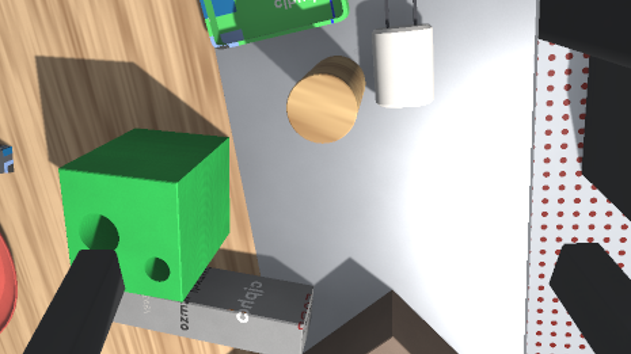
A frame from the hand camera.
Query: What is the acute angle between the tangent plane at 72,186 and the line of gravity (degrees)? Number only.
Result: 90
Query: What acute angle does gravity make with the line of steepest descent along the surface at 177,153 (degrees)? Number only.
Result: 0
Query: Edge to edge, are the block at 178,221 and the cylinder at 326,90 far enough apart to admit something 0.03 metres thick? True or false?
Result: true
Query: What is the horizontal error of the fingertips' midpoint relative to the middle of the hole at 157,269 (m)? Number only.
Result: 0.12
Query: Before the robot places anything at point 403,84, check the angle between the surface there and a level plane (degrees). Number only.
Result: 0
